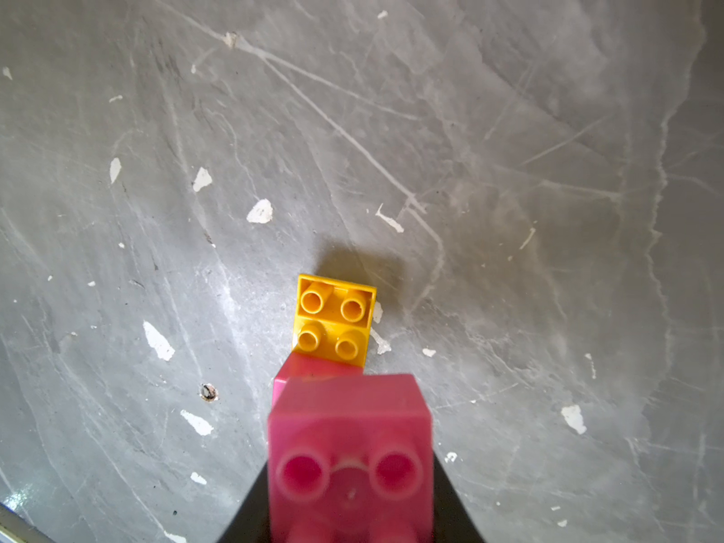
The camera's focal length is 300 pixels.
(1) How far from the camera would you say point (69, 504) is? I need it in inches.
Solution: roughly 7.8 inches
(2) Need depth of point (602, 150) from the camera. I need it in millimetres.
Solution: roughly 122 millimetres
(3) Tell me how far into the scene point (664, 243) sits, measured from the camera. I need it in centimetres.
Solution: roughly 12.7 centimetres
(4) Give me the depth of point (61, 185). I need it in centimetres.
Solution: roughly 14.4 centimetres
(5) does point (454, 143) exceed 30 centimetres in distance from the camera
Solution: no
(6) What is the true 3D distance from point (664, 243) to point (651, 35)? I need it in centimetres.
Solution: roughly 7.1 centimetres
